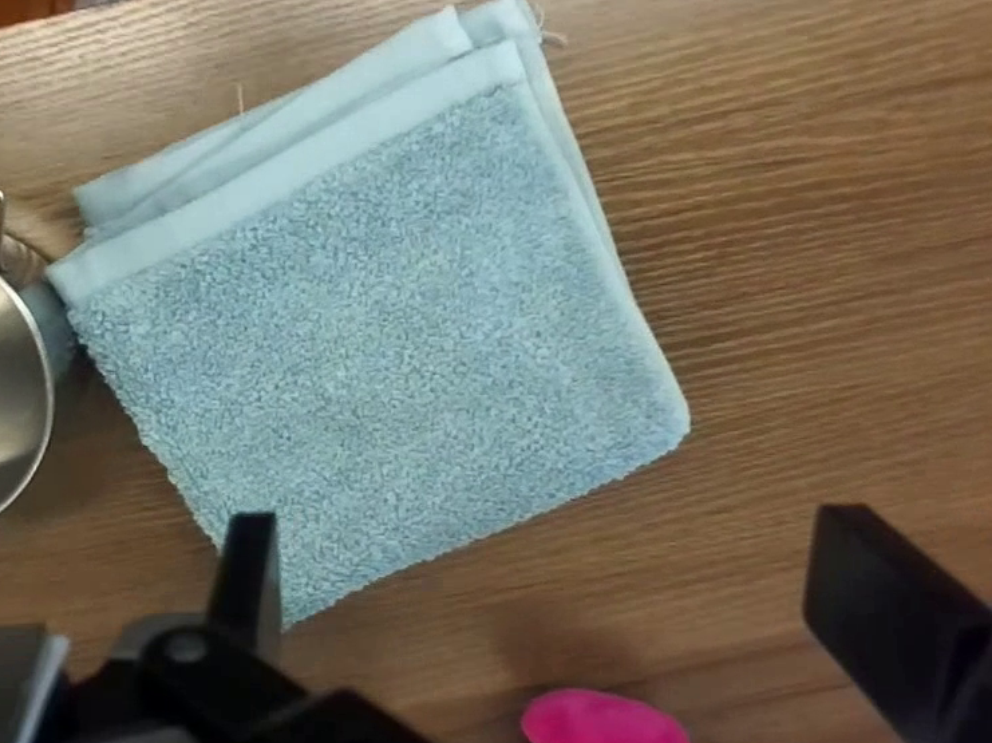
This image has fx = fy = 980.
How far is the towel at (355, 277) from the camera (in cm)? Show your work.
Actual span ≈ 17.1 cm
Edges: (271, 100), (480, 538)
Apparent span = √((480 - 271)² + (538 - 100)²) = 485 px
Distance from the camera = focal length × actual span / apparent span = 980 × 17.1 / 485 = 34.6 cm
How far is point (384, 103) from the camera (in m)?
0.33
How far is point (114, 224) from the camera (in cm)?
33.8
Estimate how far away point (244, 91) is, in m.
0.34
